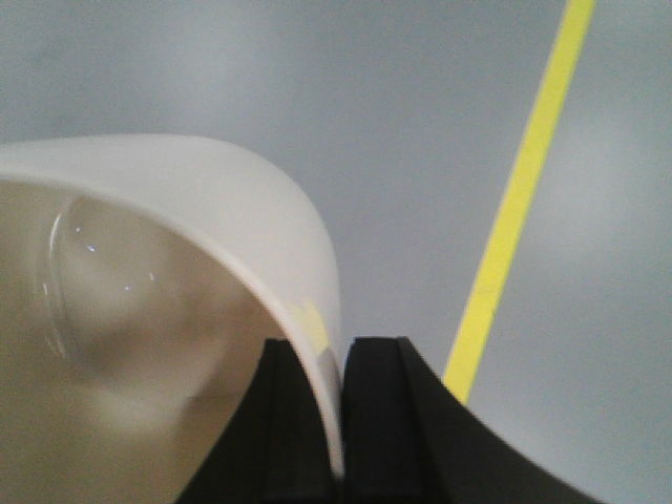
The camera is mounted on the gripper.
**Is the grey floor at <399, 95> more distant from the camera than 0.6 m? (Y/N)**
Y.

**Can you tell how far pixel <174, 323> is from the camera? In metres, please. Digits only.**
0.19

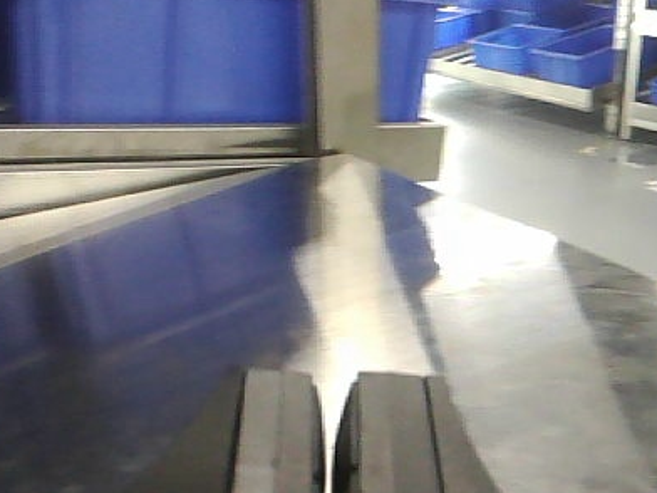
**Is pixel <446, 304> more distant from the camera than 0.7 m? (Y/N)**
N.

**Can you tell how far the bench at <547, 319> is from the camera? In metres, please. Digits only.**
0.47

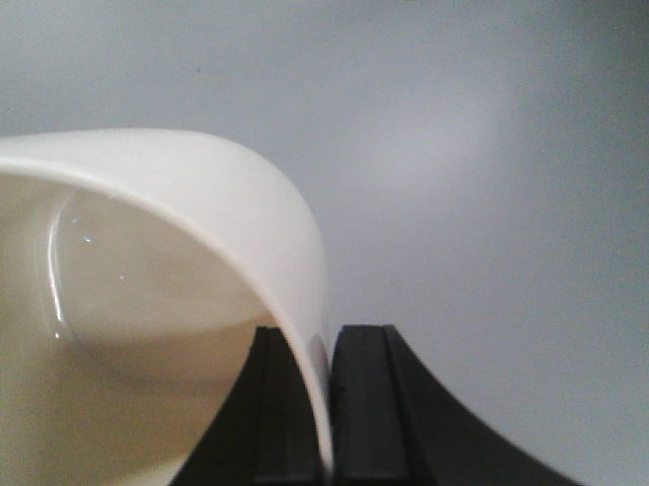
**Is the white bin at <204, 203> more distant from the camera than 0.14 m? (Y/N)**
N.

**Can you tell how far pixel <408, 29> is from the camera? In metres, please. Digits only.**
1.30

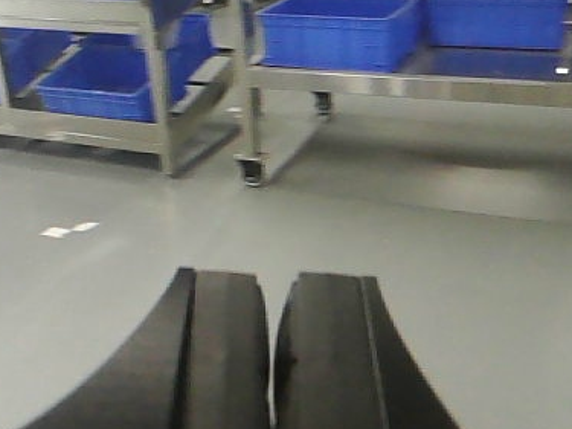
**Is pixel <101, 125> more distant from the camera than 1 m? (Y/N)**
Y.

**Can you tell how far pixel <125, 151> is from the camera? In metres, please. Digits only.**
2.56

